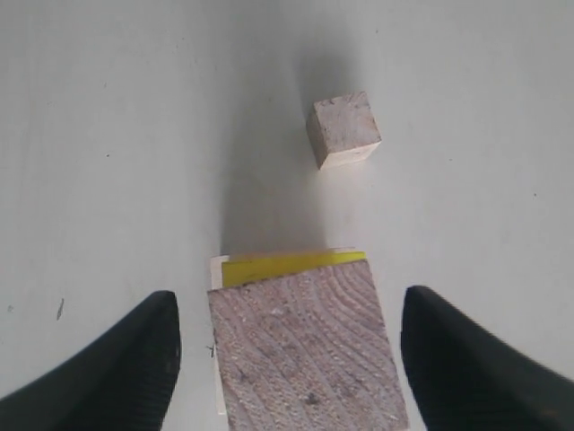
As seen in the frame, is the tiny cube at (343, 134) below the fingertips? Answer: no
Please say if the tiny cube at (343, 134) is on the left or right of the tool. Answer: right
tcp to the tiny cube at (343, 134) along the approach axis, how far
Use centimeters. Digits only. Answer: 19.9
